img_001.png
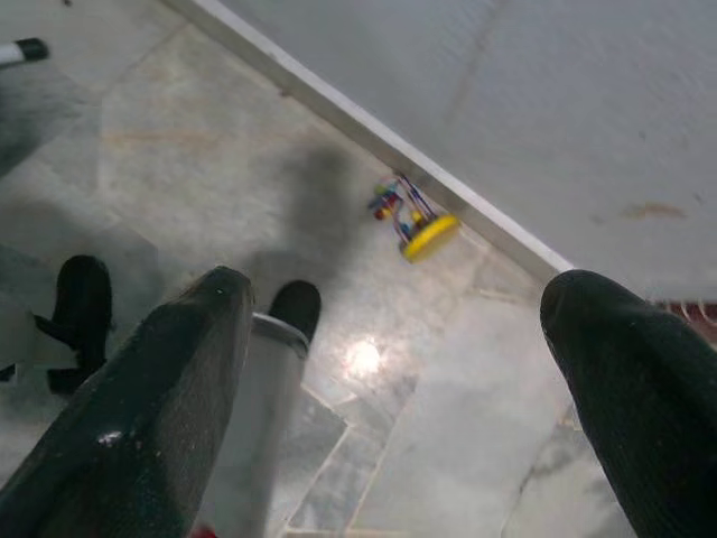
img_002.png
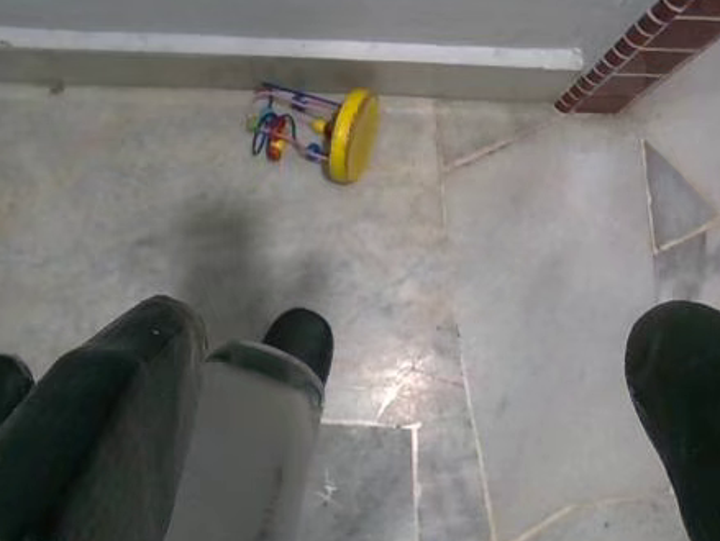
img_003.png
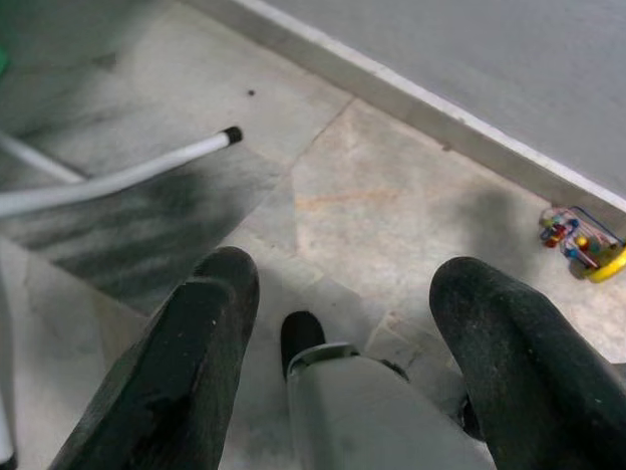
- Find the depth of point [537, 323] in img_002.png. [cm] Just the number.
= 66.0
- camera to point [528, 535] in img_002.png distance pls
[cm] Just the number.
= 64.0
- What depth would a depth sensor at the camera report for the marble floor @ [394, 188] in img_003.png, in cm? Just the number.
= 67.3
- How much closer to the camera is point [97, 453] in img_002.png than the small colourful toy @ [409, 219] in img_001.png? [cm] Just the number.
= 58.8
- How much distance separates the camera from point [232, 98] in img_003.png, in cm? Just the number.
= 69.3
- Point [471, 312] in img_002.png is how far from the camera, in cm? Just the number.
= 65.8
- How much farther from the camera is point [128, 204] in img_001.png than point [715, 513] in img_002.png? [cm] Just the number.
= 57.3
